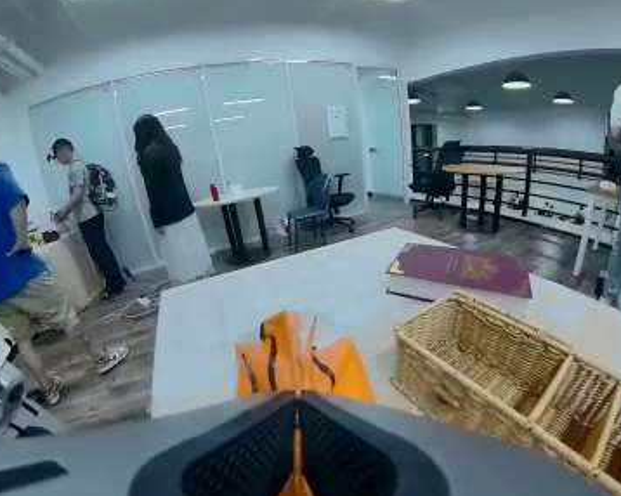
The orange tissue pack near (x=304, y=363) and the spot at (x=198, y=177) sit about 3.46 m from each other.
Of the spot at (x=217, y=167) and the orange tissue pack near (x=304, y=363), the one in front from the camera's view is the orange tissue pack near (x=304, y=363).
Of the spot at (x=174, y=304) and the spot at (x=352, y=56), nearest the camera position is the spot at (x=174, y=304).
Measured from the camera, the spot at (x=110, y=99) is 2.45 m away.
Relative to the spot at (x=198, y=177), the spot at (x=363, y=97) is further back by 0.93 m.
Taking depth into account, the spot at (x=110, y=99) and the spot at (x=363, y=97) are 3.68 m apart.
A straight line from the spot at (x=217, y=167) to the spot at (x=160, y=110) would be 1.01 m long.
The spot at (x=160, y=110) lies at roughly 2.76 m from the camera.
